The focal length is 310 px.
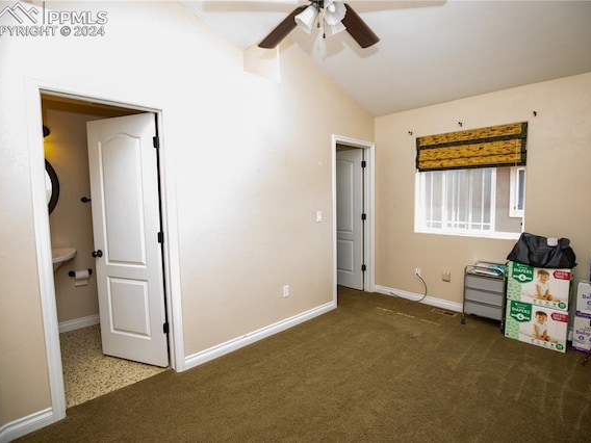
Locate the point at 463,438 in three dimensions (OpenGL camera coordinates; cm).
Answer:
(99, -128, -180)

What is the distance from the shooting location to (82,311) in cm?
363

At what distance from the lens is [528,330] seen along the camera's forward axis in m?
2.88

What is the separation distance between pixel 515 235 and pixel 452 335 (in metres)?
1.30

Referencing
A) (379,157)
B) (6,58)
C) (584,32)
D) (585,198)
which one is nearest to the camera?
(6,58)

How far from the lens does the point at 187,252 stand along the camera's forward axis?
8.74 feet

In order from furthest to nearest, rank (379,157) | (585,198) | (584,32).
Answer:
1. (379,157)
2. (585,198)
3. (584,32)

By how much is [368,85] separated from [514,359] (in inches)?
124

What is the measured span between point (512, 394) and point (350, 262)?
279 cm

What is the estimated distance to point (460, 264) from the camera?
368cm

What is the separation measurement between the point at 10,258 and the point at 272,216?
1.97 metres

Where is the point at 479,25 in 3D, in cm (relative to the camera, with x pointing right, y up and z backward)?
(151, 161, -249)

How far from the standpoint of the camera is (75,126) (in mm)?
3491

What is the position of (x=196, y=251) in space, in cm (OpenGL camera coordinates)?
(-84, -25, -271)

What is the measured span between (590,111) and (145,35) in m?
3.84

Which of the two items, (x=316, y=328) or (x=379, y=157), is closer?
(x=316, y=328)

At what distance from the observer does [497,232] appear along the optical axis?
3440 millimetres

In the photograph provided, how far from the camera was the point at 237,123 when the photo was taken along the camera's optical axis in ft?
9.60

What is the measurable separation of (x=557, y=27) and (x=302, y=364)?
3403 mm

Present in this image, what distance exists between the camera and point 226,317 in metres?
2.94

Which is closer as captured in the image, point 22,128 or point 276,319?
point 22,128

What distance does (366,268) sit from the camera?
4568mm

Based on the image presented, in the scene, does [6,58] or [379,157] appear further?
[379,157]
